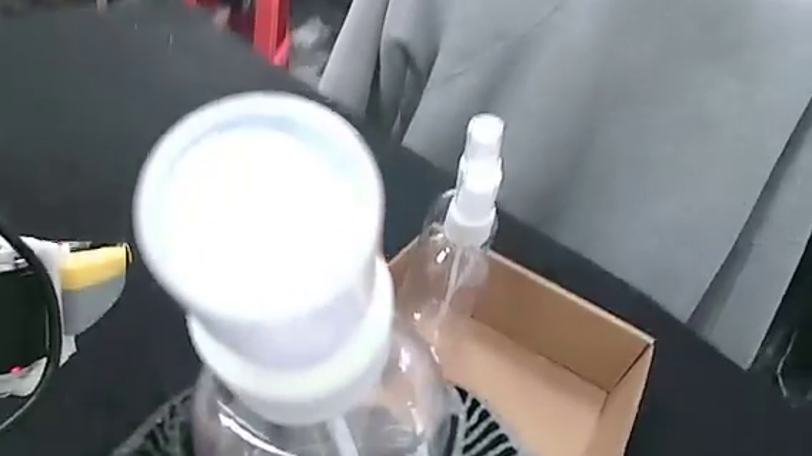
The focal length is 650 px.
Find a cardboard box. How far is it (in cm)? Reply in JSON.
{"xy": [559, 366], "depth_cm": 40.3}
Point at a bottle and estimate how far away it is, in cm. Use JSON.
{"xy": [448, 266], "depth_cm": 35.2}
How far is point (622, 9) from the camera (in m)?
0.627
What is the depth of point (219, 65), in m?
0.572
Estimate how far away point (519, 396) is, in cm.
38.0
